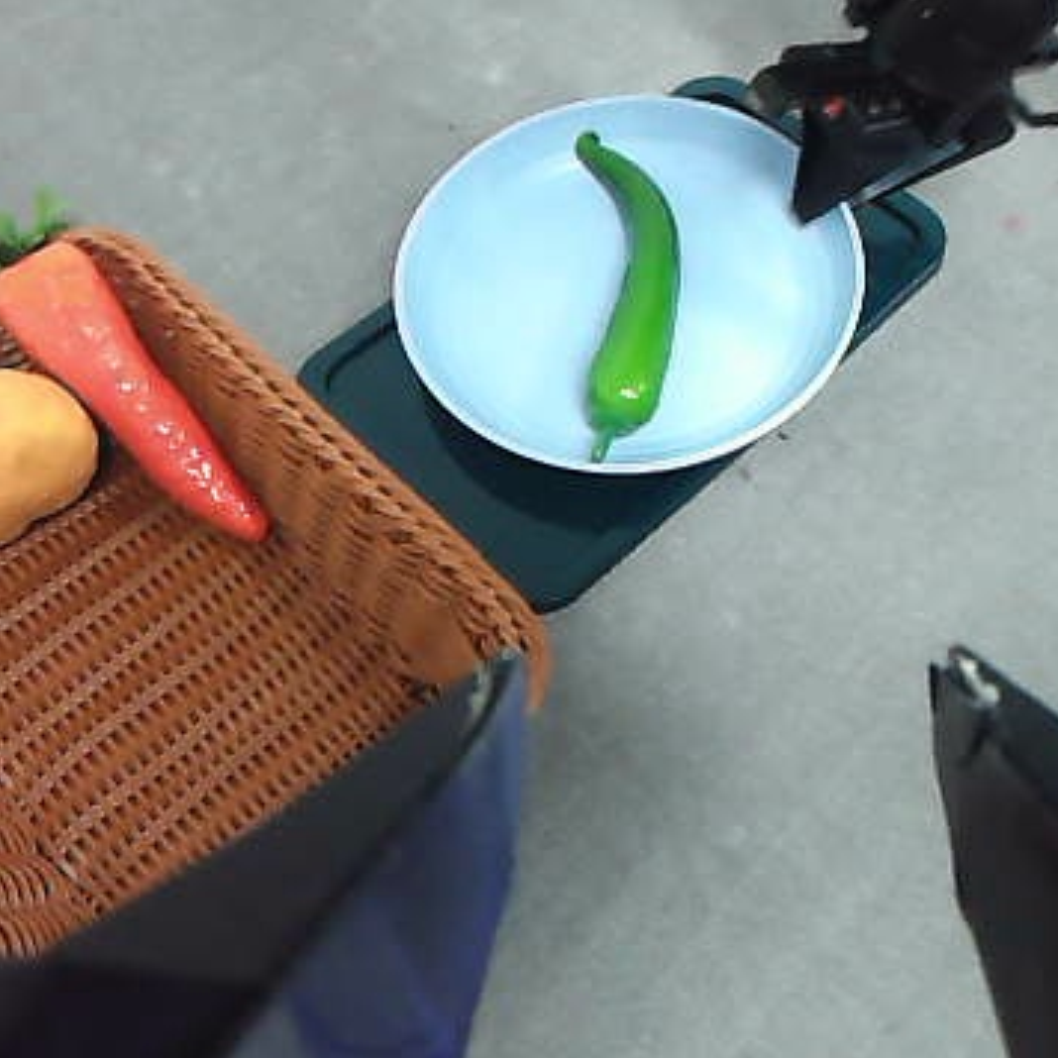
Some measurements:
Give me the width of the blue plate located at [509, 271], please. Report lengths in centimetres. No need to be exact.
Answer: Looks like 20 cm.
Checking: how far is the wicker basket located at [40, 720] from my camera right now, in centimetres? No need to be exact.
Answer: It's about 48 cm away.
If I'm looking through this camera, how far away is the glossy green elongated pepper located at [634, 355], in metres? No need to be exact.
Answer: It's roughly 0.56 m from the lens.
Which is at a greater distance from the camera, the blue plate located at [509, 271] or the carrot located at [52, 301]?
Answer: The blue plate, by depth.
